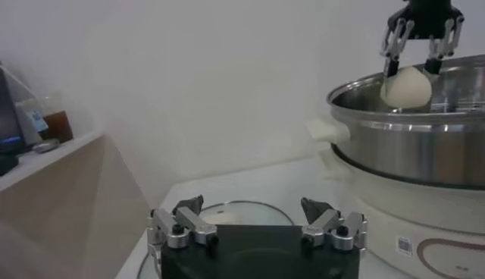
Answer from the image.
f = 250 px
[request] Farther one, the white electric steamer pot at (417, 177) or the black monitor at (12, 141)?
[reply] The black monitor is more distant.
